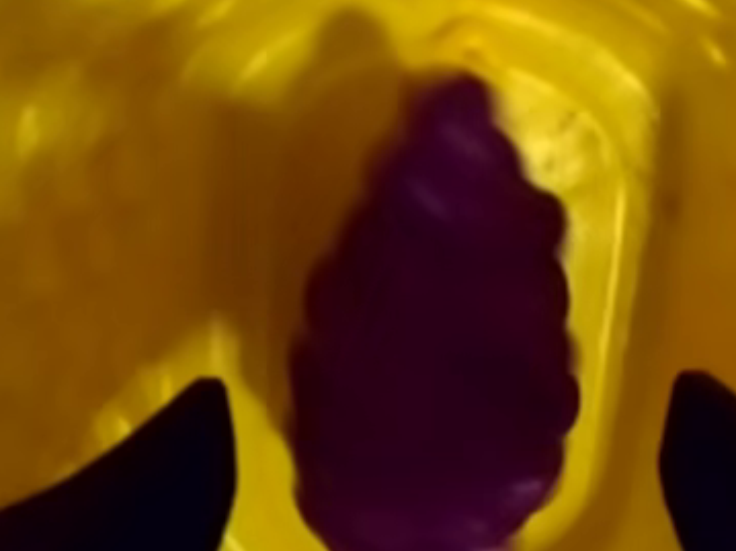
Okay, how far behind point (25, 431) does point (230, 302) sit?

7.7 centimetres

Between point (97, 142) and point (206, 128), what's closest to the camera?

point (97, 142)

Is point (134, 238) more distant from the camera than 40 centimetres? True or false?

false

